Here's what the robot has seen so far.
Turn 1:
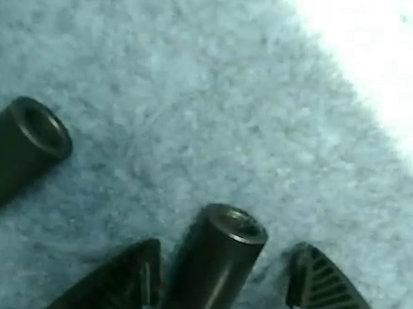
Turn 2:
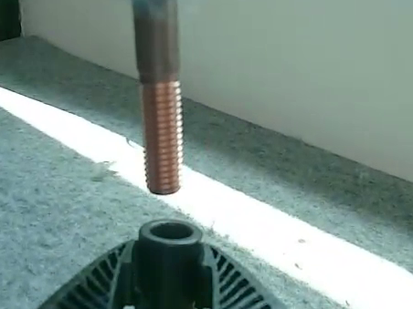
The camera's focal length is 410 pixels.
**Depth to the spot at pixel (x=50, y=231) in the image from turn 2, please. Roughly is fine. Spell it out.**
Thirty-one centimetres.

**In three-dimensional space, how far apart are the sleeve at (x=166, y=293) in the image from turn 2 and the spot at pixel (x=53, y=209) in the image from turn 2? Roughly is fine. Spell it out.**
Twenty-four centimetres.

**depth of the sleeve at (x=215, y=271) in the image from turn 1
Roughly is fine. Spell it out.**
Ten centimetres.

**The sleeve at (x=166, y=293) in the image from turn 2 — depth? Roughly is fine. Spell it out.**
Twelve centimetres.

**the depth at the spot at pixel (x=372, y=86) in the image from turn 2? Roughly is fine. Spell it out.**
Forty-four centimetres.

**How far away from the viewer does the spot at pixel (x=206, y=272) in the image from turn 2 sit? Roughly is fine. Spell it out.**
Eleven centimetres.

